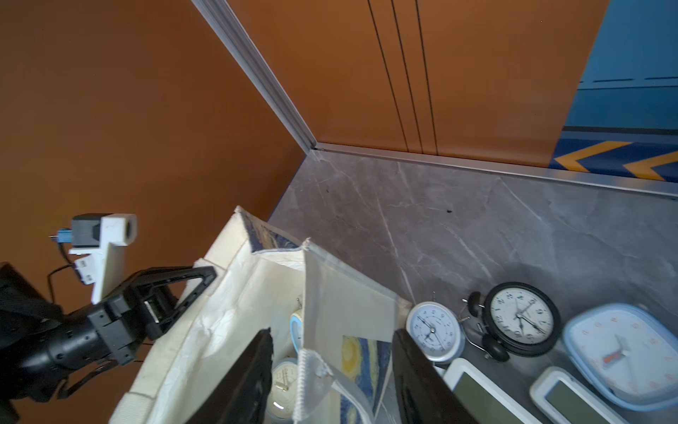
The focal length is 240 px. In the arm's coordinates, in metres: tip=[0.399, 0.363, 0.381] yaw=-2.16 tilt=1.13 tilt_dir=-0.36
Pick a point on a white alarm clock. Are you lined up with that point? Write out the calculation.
White alarm clock: pixel (432, 325)
Where the gripper would land, going straight down: (438, 375)
Gap right in the picture ≈ 0.009 m, after correcting for the viewing angle (in raw pixels, the point is left of the landing spot)
Gap up in the picture ≈ 0.058 m
Picture right, in the arm's axes = (cos(yaw), sin(yaw)) = (cos(-2.16), sin(-2.16)) = (-0.556, -0.831)
Picture up, in the arm's axes = (-sin(yaw), cos(yaw)) = (0.831, -0.556)
Move = gap right * picture right + gap up * picture up = 0.009 * (-0.556, -0.831) + 0.058 * (0.831, -0.556) = (0.043, -0.040) m
New position = tip + move = (0.399, 0.363) + (0.043, -0.040) = (0.442, 0.323) m
Distance to move = sqrt(0.043^2 + (-0.040)^2) = 0.059 m
Lined up (within 0.02 m)? 0.059 >= 0.02, so no
